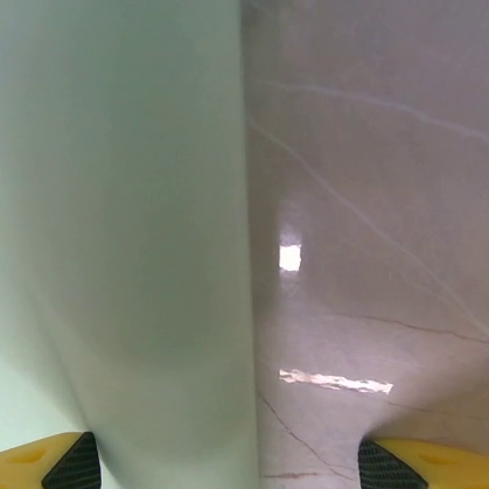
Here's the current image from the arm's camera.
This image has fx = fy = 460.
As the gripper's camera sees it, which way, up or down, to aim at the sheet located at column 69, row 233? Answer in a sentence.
Go up.
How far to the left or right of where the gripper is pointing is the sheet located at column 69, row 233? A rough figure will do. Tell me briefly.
3 cm left or so.
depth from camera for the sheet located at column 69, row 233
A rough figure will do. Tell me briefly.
Close to 8 cm.
